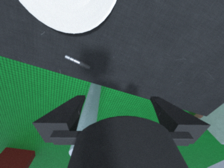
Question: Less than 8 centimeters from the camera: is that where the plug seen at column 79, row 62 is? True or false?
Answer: false

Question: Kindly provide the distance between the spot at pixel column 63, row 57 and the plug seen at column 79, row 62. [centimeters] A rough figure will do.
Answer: 3 centimeters

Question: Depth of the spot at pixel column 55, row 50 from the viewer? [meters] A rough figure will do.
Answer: 0.18 meters

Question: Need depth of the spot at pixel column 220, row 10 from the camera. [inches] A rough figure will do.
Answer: 6 inches

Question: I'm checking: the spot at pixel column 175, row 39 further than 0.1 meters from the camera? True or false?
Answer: true

